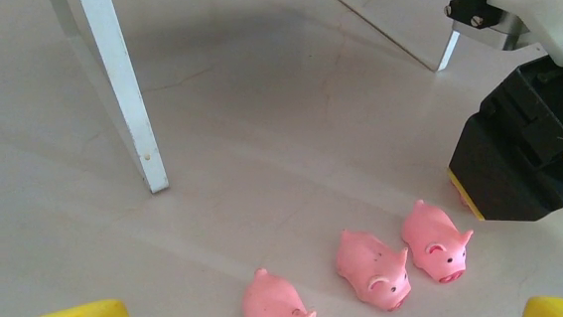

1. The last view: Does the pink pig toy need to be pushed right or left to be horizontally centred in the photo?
left
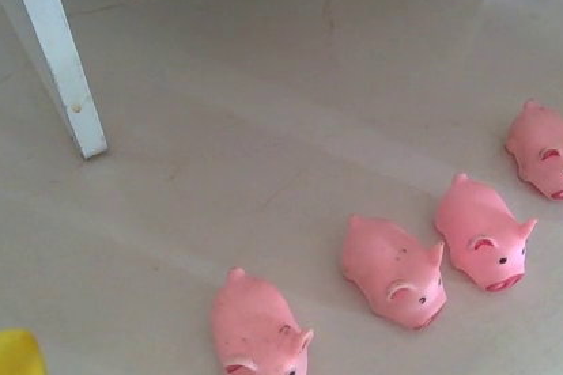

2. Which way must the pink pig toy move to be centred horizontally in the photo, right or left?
left
